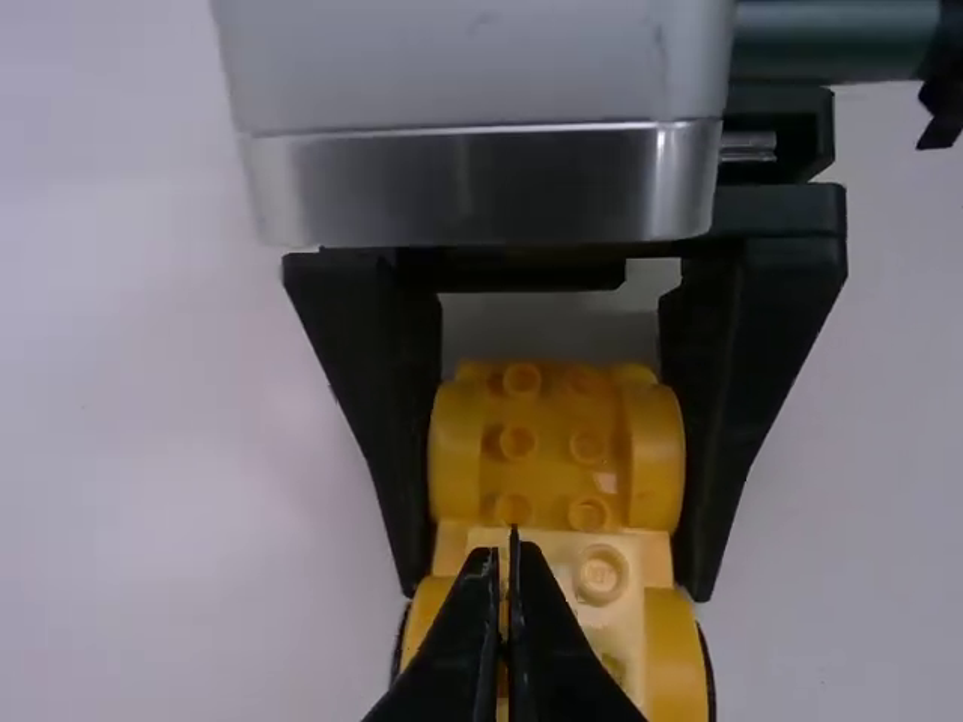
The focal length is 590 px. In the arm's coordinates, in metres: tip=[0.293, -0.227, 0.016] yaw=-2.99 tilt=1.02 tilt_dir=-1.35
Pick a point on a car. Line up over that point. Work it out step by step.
Car: at (560, 464)
Going straight down, the gripper lands at: (525, 630)
Gap right in the picture ≈ 0.012 m
Gap up in the picture ≈ 0.030 m
Picture right, in the arm's axes = (cos(yaw), sin(yaw)) = (cos(-2.99), sin(-2.99)) = (-0.989, -0.151)
Picture up, in the arm's axes = (-sin(yaw), cos(yaw)) = (0.151, -0.989)
Move = gap right · picture right + gap up · picture up = 0.012 · (-0.989, -0.151) + 0.030 · (0.151, -0.989) = (-0.007, -0.031) m
New position = tip + move = (0.293, -0.227) + (-0.007, -0.031) = (0.286, -0.258) m
Distance to move = √((-0.007)² + (-0.031)²) = 0.032 m
Lined up before the move (within 0.02 m)? 0.032 ≥ 0.02, so no
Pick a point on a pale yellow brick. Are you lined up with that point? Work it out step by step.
Pale yellow brick: at (598, 567)
Going straight down, the gripper lands at: (525, 630)
Gap right in the picture ≈ 0.017 m
Gap up in the picture ≈ 0.006 m
Picture right, in the arm's axes = (cos(yaw), sin(yaw)) = (cos(-2.99), sin(-2.99)) = (-0.989, -0.151)
Picture up, in the arm's axes = (-sin(yaw), cos(yaw)) = (0.151, -0.989)
Move = gap right · picture right + gap up · picture up = 0.017 · (-0.989, -0.151) + 0.006 · (0.151, -0.989) = (-0.016, -0.009) m
New position = tip + move = (0.293, -0.227) + (-0.016, -0.009) = (0.277, -0.236) m
Distance to move = √((-0.016)² + (-0.009)²) = 0.018 m
Lined up (within 0.02 m)? 0.018 < 0.02, so yes
